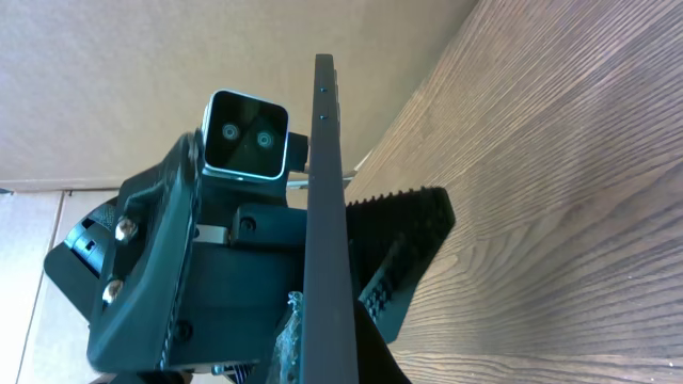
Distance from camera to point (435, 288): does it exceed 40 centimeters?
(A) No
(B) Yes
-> (B)
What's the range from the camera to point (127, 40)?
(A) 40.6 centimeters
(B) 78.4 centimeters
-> (A)
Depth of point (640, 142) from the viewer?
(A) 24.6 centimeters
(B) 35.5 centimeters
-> (A)
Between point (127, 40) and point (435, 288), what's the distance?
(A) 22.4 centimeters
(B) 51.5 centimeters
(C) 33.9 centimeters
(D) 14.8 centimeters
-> (B)
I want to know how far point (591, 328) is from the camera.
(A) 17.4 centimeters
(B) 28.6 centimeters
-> (B)
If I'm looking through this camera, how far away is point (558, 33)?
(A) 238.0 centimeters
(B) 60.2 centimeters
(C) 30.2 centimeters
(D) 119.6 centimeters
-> (C)
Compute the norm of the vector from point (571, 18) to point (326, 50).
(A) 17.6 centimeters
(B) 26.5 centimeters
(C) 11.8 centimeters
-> (B)
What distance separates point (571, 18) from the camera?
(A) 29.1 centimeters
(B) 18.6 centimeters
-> (A)
